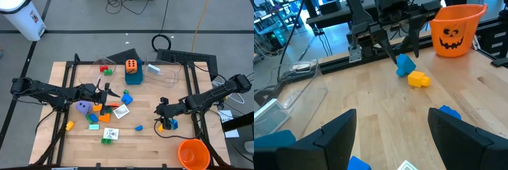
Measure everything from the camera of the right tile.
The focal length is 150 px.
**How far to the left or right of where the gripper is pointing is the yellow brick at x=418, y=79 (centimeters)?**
right: 10.0 cm

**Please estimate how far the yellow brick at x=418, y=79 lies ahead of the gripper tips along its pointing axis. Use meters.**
~0.297 m

